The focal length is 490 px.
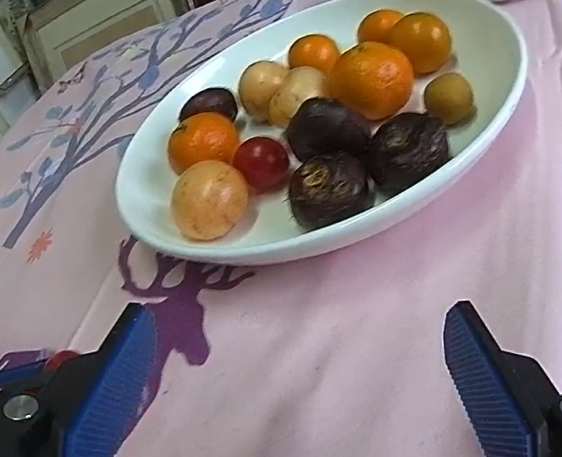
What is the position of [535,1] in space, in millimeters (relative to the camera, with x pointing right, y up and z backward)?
(192, 168, -303)

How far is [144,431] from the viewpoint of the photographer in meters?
0.20

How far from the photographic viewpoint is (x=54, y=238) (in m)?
0.35

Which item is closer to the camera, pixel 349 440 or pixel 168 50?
pixel 349 440

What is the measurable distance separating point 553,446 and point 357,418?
0.10 meters

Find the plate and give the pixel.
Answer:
[498,111]

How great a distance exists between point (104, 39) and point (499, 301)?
54.06 inches

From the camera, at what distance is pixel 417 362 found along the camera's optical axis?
17.2 centimetres

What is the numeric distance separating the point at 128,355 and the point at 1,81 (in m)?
1.61

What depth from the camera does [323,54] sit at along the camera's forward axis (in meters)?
0.31

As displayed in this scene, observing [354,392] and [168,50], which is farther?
[168,50]

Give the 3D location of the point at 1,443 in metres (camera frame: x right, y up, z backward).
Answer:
(-0.047, -0.037, -0.067)

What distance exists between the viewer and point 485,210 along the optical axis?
0.20 metres

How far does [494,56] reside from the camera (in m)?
0.24

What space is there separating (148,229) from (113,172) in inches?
6.11

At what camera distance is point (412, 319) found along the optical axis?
186 millimetres

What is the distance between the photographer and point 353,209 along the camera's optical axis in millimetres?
213

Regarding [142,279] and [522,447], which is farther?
[142,279]
